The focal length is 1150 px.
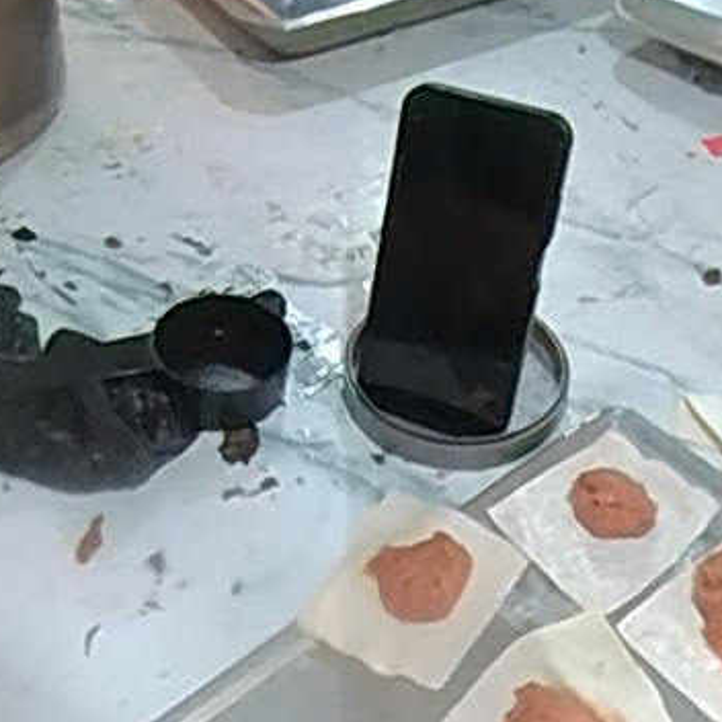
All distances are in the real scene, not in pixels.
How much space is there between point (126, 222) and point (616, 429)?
1.088ft

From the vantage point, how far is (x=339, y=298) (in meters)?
0.67

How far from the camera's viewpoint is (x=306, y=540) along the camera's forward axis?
54.9 centimetres

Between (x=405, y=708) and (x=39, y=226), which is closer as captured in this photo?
(x=405, y=708)

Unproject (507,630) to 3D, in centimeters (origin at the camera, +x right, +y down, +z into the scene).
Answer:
(6.2, 11.4, 50.9)

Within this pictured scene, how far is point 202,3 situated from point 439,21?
0.21 meters

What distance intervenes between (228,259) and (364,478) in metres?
0.20

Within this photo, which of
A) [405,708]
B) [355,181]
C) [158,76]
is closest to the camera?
[405,708]

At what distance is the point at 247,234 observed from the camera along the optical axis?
2.365ft

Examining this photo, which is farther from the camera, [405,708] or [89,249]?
[89,249]

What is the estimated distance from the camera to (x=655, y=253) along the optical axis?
2.345 ft

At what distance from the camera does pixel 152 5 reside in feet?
3.16

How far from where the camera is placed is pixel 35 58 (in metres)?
0.76

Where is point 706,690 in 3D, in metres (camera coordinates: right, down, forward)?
(0.142, 0.134, 0.495)

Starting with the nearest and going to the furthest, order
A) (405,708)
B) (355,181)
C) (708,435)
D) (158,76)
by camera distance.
1. (405,708)
2. (708,435)
3. (355,181)
4. (158,76)

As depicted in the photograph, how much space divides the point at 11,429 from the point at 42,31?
317 millimetres

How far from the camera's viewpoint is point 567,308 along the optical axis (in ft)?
2.19

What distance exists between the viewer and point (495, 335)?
583 millimetres

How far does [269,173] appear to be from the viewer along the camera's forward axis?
2.494 feet

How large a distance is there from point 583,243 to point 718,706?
306 mm

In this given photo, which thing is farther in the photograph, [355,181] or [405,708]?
[355,181]

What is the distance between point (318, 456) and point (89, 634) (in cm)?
14.1

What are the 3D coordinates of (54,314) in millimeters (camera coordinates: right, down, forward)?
(-176, -27, 655)
